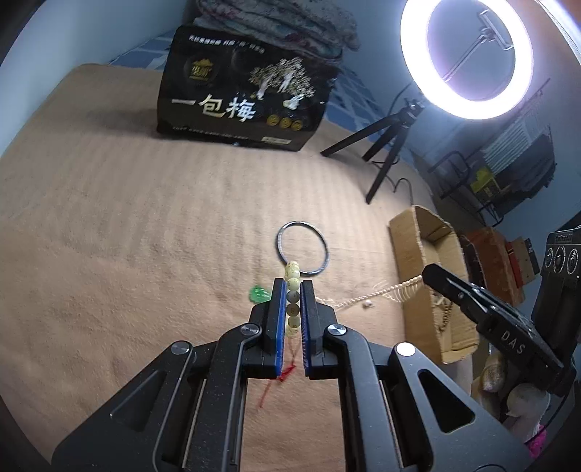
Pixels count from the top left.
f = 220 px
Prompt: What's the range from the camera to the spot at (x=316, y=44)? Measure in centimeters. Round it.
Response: 23

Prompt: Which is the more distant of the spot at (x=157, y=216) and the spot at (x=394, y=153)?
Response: spot at (x=394, y=153)

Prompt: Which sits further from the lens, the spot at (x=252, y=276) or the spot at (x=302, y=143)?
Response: spot at (x=302, y=143)

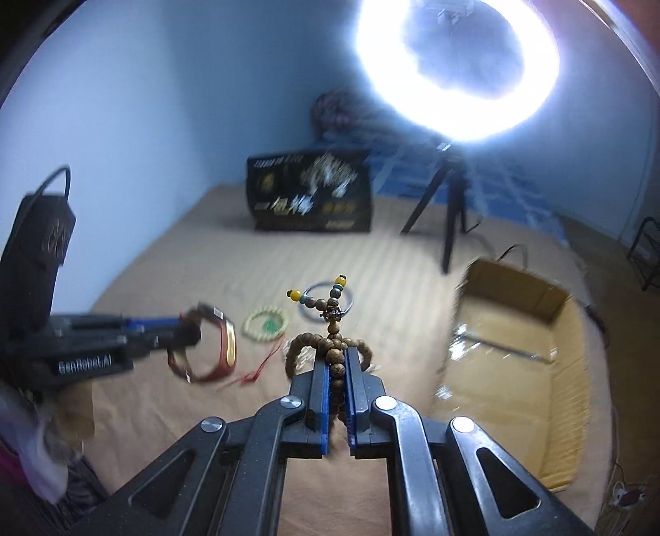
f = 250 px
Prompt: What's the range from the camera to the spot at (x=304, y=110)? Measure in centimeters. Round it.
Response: 96

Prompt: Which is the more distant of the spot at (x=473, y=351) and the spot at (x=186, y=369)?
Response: spot at (x=473, y=351)

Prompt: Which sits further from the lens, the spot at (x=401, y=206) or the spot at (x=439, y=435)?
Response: spot at (x=401, y=206)

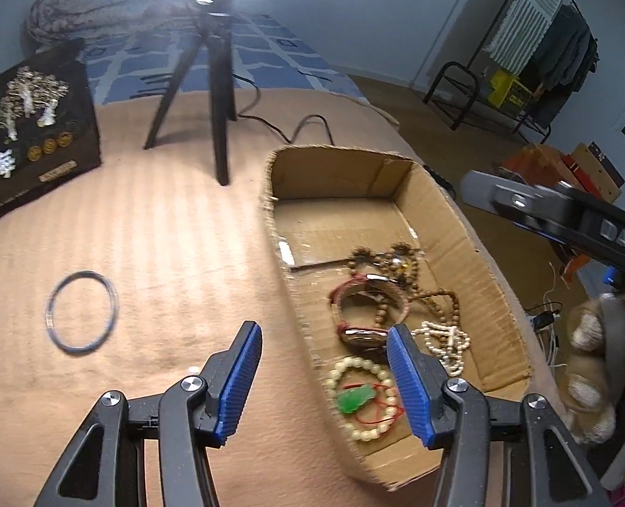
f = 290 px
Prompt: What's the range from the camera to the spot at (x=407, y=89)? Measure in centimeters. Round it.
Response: 172

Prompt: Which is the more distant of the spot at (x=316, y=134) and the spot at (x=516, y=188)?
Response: spot at (x=316, y=134)

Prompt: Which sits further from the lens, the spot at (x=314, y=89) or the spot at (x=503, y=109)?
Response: spot at (x=503, y=109)

